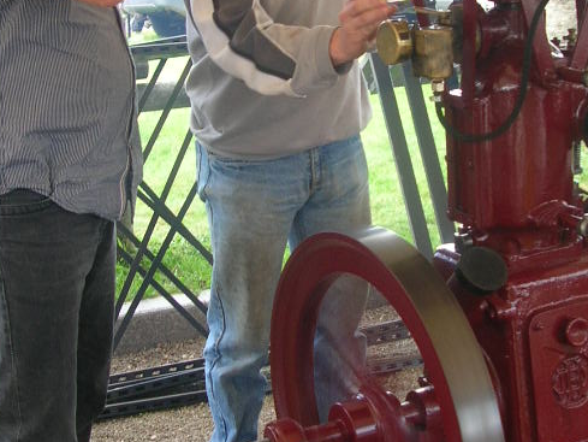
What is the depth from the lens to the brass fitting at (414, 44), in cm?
208.1
